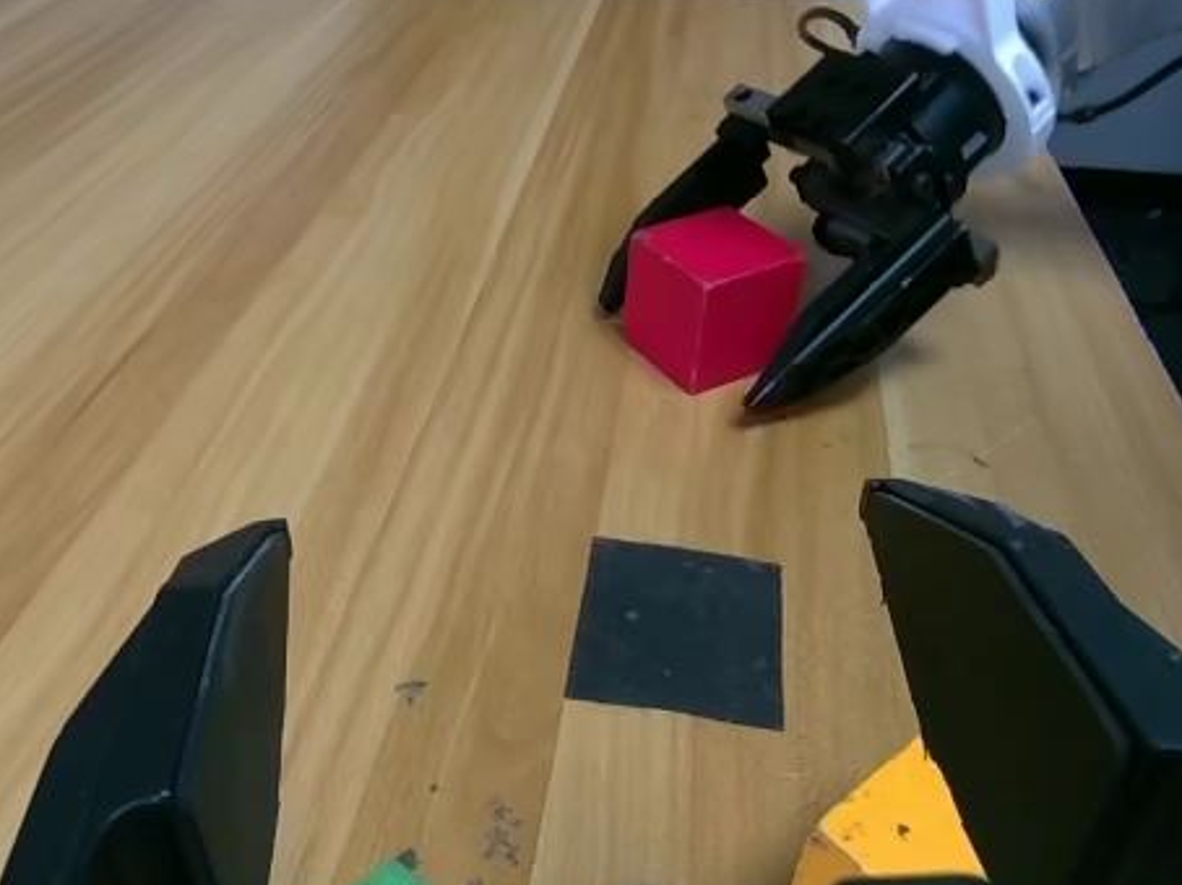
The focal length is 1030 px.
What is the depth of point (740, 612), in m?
0.26
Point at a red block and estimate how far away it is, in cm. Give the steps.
Location: (717, 279)
Endpoints: (660, 368), (748, 221)
Size in pixels = √((748 - 660)² + (368 - 221)²) = 171 px
True size ≈ 5.4 cm
Distance = focal length × true size / size in pixels = 1030 × 5.4 / 171 = 32.5 cm
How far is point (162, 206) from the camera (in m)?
0.43
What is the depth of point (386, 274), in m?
0.38
